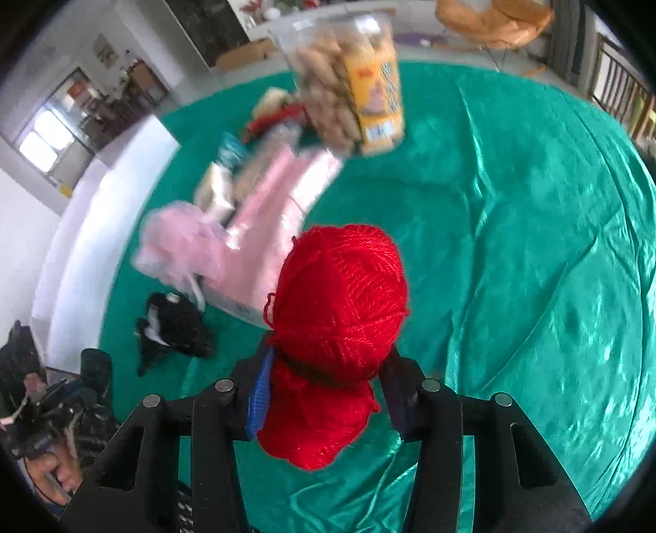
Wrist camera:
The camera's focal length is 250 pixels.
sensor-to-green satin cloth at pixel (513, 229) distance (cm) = 17.8
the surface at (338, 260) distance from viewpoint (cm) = 9.0
